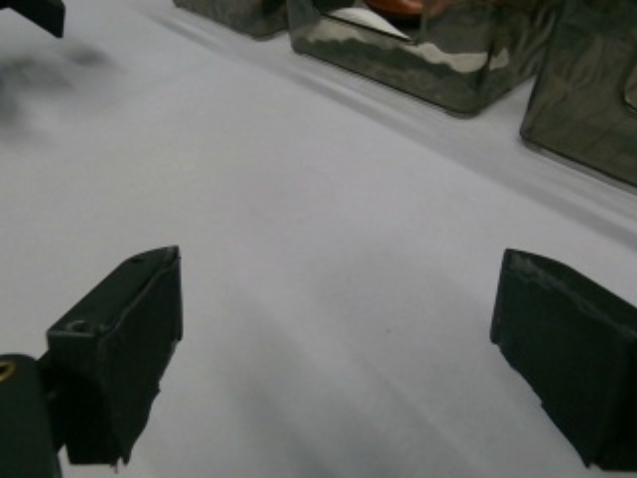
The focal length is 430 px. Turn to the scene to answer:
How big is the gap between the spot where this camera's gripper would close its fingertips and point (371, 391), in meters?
0.044

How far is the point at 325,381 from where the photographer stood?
135 millimetres

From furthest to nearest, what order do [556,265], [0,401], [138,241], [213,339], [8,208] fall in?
[8,208] → [138,241] → [213,339] → [556,265] → [0,401]

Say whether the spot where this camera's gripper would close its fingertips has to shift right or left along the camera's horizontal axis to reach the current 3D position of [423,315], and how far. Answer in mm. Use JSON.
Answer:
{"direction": "right", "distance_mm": 33}

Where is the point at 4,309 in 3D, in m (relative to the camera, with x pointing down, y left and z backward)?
(0.028, 0.125, -0.163)

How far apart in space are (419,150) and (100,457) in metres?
0.188

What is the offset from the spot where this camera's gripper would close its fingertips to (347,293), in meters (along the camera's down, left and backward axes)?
(0.011, -0.008, -0.045)

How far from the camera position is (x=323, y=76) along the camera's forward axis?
27.5cm

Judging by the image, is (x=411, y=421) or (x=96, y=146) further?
(x=96, y=146)

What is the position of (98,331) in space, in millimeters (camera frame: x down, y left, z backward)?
(13, 32, -60)

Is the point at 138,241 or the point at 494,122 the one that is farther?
the point at 494,122

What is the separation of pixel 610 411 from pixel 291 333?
96 mm

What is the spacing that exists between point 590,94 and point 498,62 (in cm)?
5.5

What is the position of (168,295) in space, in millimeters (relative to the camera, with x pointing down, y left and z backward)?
(11, 30, -85)

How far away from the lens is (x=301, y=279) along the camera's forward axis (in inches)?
6.45

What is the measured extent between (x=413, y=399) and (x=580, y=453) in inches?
2.32

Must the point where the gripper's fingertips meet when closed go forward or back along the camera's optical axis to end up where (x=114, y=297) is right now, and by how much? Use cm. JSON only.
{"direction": "back", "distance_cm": 4.3}

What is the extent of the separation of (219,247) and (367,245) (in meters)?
0.061

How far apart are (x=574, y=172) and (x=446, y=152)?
5.4 centimetres

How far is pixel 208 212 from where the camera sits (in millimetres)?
194

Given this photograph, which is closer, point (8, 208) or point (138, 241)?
point (138, 241)

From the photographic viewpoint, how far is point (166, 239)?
18.4 cm

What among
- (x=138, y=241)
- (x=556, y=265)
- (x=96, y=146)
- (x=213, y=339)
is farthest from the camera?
(x=96, y=146)

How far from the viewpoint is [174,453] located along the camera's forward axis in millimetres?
122

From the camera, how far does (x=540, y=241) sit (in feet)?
0.553

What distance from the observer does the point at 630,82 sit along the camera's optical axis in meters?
0.163

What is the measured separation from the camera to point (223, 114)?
0.831 feet
